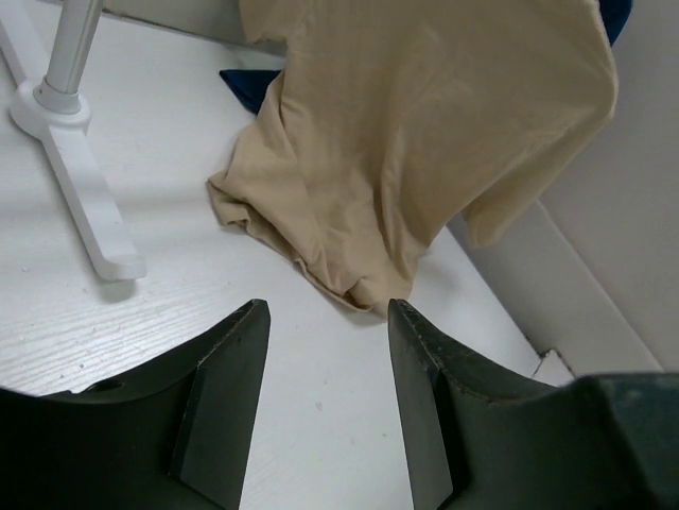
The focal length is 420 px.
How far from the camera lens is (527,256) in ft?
2.499

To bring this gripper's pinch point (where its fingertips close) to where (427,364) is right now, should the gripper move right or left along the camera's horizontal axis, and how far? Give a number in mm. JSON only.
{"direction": "right", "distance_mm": 23}

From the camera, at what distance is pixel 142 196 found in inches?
16.00

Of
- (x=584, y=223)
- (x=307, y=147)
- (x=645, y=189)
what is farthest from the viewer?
(x=584, y=223)

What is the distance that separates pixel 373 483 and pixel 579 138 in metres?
0.461

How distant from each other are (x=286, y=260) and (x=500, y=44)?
36.7cm

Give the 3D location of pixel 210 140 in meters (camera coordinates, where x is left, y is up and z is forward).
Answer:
(0.163, 0.149, 0.512)

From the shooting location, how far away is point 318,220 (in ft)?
1.715

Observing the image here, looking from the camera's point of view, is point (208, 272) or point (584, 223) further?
point (584, 223)

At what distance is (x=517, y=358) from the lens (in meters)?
0.679

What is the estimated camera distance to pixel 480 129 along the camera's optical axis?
1.788 ft

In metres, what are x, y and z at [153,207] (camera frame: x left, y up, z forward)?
(0.186, 0.052, 0.407)

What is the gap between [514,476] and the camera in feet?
0.165

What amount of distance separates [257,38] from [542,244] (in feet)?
1.928

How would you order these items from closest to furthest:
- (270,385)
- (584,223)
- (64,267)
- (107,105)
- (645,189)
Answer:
(64,267)
(270,385)
(107,105)
(645,189)
(584,223)

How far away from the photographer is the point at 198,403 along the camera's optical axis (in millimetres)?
79

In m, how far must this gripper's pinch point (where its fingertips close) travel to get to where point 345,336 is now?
0.329

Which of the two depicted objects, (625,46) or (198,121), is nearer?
(198,121)

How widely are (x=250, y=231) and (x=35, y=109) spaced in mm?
218

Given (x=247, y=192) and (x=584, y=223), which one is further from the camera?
(x=584, y=223)

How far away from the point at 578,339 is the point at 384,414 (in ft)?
1.578

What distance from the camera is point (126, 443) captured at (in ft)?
0.176

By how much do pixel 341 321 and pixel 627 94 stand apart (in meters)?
0.558

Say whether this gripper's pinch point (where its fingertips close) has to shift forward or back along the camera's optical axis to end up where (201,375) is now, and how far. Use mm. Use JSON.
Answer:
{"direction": "back", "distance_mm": 68}

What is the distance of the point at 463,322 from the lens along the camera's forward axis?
2.096 feet

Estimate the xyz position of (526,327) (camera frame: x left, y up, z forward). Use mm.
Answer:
(-352, -127, 789)

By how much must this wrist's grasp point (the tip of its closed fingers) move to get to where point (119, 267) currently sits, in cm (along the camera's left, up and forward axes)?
(17.1, 1.1, 17.8)
